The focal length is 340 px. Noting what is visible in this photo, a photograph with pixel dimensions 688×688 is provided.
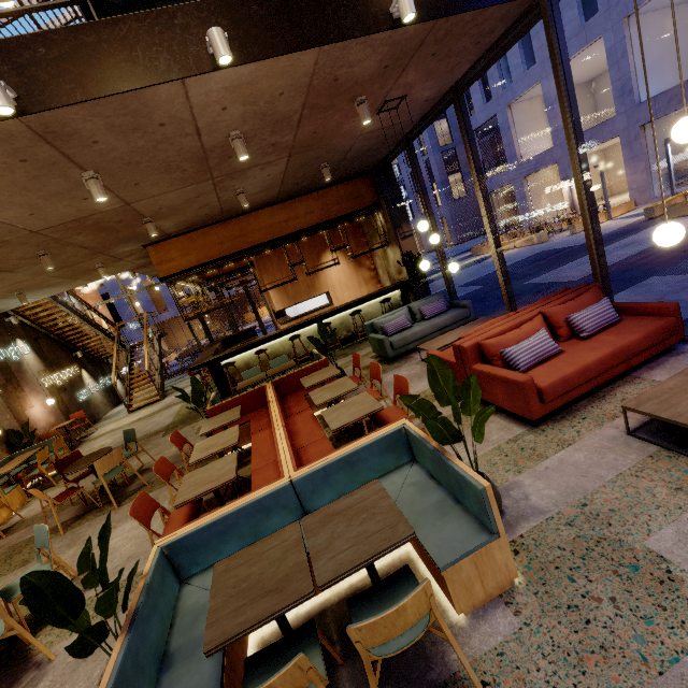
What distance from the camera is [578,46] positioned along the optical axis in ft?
62.2

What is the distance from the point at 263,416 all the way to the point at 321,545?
12.8 ft

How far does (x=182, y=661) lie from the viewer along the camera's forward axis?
2.17 meters

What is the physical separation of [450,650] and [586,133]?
88.3ft

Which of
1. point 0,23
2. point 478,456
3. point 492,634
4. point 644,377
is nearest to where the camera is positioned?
point 492,634

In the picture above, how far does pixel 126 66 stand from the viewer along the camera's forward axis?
128 inches

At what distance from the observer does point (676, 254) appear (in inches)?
354

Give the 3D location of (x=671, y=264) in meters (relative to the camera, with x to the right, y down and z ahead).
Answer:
(7.95, -1.92, 8.36)

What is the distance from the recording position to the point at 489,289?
42.1ft

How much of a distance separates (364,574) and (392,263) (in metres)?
9.79

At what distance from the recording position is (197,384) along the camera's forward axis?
6.82 metres

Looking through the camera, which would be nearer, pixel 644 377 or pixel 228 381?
pixel 644 377

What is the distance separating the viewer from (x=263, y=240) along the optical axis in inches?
386

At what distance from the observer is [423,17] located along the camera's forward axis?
3.94 m

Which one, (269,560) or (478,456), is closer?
(269,560)

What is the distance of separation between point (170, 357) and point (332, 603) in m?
32.0

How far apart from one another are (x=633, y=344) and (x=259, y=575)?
4.45 meters

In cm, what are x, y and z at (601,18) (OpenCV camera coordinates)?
(1316, -1662, 1758)

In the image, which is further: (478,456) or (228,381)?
(228,381)

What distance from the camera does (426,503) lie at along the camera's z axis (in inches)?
106

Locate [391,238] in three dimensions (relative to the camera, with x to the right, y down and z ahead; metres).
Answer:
(1.49, -3.29, 10.70)

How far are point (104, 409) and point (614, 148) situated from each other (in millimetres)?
37572

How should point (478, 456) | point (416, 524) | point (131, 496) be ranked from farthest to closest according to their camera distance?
point (131, 496) > point (478, 456) > point (416, 524)
